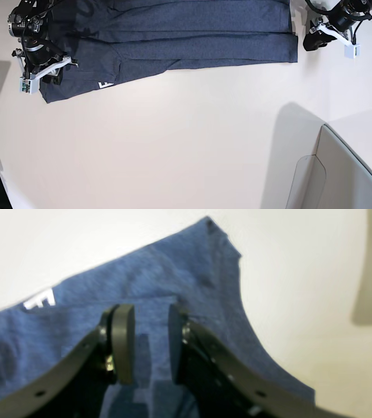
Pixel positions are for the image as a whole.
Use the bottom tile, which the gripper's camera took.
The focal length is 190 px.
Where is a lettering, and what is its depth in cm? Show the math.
Location: (40, 299)
Edges: (22, 303), (53, 296)
Apparent size = √((53 - 22)² + (303 - 296)²) = 32 px
Physical size ≈ 2.9 cm
Distance = focal length · physical size / apparent size = 190 · 2.9 / 32 = 17.2 cm
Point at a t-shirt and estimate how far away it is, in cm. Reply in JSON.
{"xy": [181, 271], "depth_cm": 16.7}
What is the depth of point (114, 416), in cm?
15.0
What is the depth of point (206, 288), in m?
0.165
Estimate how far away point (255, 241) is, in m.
0.176
